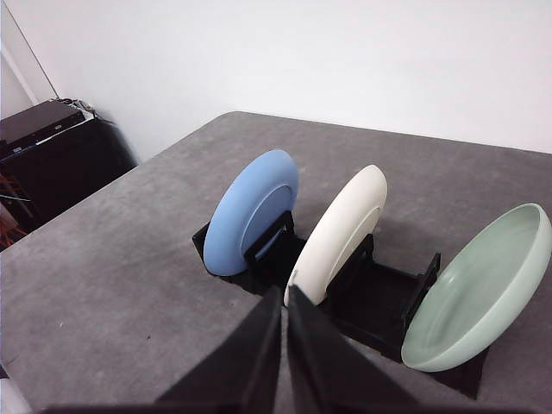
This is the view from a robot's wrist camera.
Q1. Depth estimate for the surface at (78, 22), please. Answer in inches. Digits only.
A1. 54.9

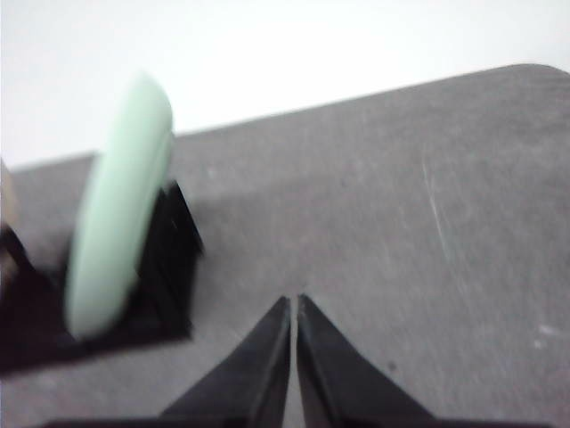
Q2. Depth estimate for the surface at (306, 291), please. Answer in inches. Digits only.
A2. 13.0

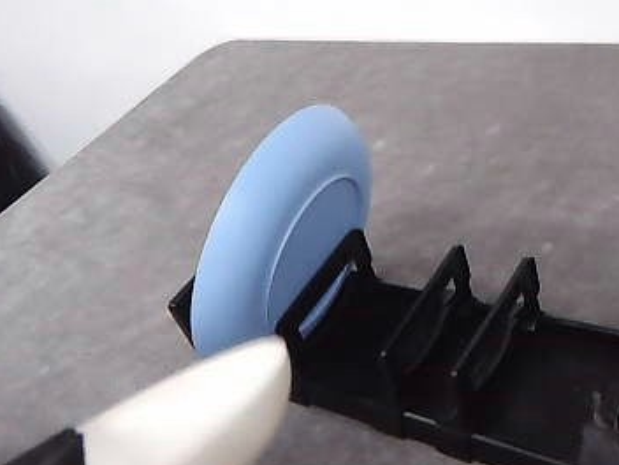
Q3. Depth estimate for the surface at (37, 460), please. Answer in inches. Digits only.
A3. 4.4

